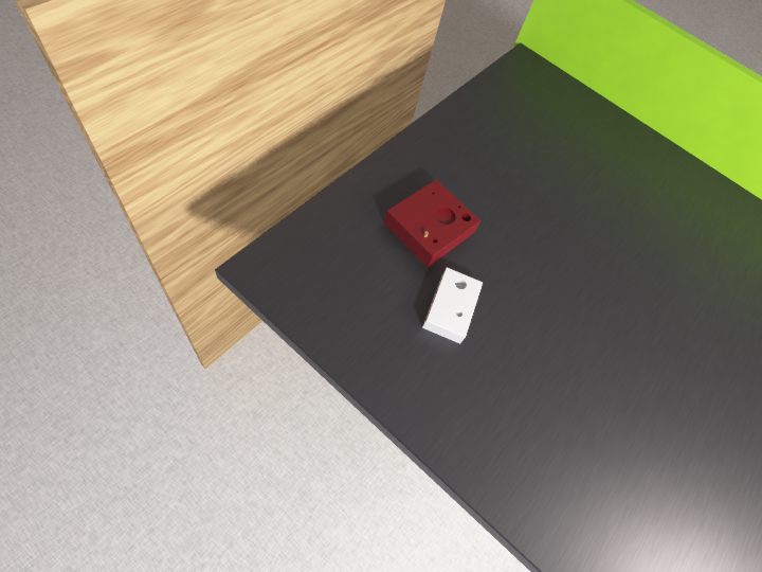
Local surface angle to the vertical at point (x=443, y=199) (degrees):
90
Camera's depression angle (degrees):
60
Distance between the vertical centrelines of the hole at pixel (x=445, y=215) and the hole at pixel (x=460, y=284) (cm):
12.0
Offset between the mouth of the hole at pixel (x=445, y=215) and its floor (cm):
0.7
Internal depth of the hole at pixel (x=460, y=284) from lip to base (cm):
1.1
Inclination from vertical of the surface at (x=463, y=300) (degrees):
90
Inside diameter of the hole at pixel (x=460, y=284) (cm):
1.8
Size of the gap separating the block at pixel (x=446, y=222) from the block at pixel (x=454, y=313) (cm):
2.4
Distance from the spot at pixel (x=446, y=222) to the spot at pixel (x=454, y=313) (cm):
15.8
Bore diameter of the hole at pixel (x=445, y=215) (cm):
3.4
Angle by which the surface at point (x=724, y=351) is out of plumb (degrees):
90
